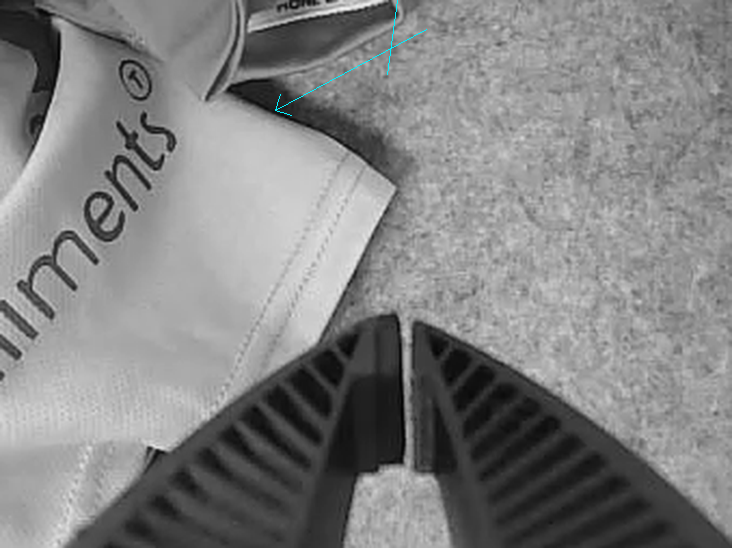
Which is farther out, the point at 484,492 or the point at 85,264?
point at 85,264
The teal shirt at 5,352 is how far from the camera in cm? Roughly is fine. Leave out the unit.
23
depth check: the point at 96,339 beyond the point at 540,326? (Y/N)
N
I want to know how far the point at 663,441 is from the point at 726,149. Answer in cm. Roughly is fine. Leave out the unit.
8
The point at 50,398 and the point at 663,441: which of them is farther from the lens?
point at 663,441
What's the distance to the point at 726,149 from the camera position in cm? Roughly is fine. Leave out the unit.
27
